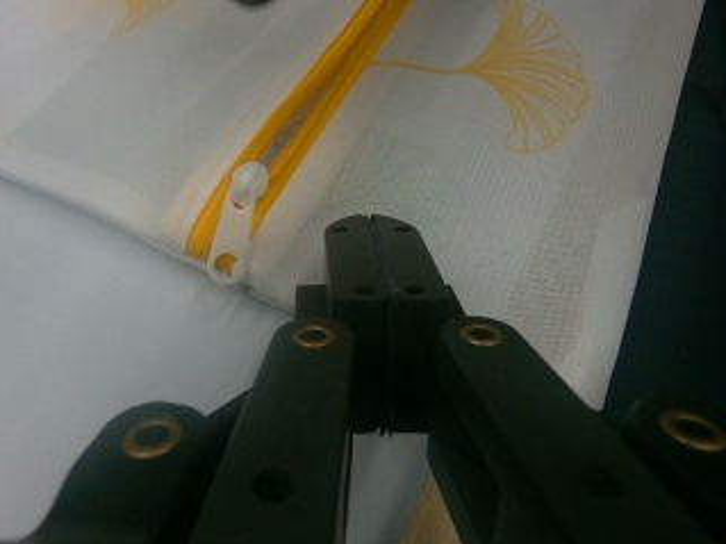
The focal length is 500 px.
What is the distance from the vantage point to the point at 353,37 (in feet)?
0.48

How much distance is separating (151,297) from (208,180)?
0.03 m

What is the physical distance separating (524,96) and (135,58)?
117 millimetres

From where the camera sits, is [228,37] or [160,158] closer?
[160,158]

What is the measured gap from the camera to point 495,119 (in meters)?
0.14

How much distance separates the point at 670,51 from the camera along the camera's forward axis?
154 millimetres

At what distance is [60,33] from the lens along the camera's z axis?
6.03 inches

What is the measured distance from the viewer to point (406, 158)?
0.440 ft

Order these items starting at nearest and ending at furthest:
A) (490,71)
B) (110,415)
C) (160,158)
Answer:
(110,415) → (160,158) → (490,71)

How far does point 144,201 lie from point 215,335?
0.04 m

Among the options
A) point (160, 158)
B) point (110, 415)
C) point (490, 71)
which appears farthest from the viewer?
point (490, 71)

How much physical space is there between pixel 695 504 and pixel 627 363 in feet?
0.22

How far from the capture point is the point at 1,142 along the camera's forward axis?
130 mm

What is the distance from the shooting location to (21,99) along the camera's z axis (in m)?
0.14

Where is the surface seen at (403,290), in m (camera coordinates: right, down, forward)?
(0.006, 0.003, 0.071)

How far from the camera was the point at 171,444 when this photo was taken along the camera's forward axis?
2.06 inches

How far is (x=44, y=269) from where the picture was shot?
0.12m

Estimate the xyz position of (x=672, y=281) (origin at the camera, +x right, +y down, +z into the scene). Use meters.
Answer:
(0.074, 0.002, 0.121)

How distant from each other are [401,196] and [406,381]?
0.07 metres

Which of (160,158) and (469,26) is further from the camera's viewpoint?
(469,26)

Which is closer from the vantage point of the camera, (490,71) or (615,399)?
(615,399)

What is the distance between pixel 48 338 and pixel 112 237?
29 mm

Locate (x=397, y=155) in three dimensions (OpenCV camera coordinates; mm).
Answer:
(9, -31, 134)
